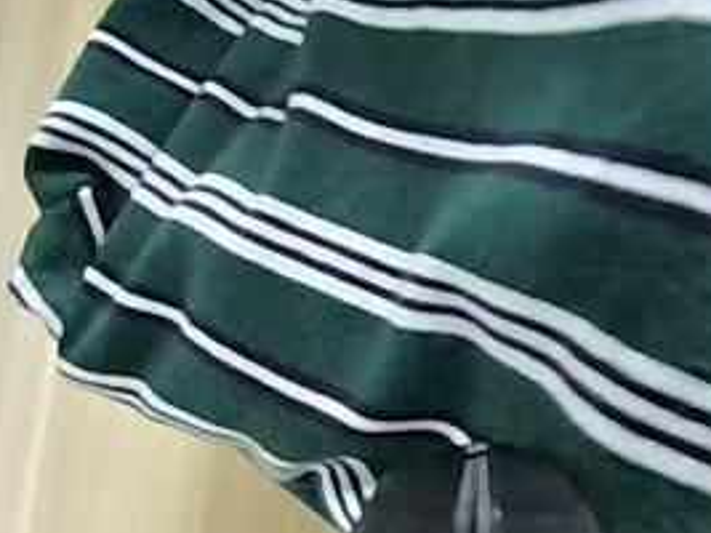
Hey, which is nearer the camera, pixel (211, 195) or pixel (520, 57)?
pixel (520, 57)
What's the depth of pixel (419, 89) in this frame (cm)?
about 11.5 cm
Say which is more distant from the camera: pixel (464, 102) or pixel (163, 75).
pixel (163, 75)
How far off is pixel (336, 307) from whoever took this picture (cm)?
about 11.4 cm
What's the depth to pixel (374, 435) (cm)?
about 10.5 cm
